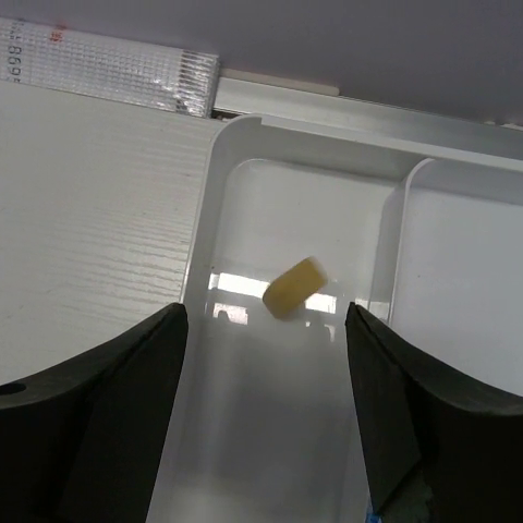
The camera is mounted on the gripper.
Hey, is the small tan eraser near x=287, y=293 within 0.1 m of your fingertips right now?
yes

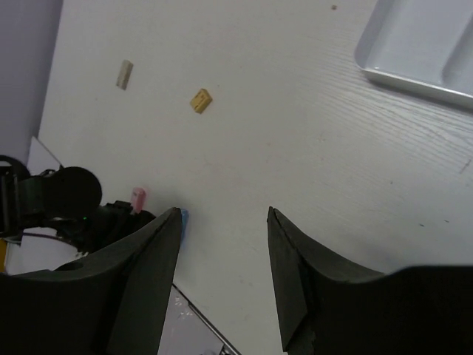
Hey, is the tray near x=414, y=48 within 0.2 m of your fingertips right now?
no

